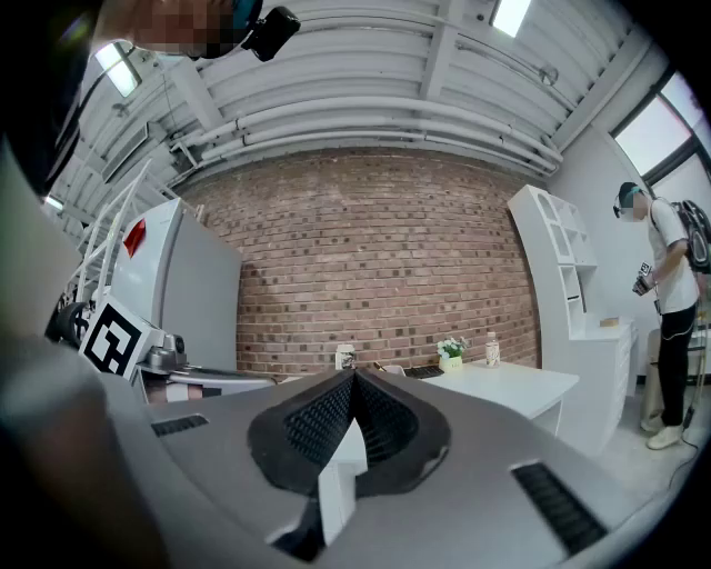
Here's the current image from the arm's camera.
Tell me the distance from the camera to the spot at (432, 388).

The distance from the camera to the spot at (432, 388) is 79 mm.

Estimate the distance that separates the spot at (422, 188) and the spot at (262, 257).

The straight-line distance between the spot at (422, 188) and the spot at (262, 257) is 1264 mm.

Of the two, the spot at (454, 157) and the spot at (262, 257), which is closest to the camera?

Of the spot at (454, 157) and the spot at (262, 257), the camera is closer to the spot at (262, 257).

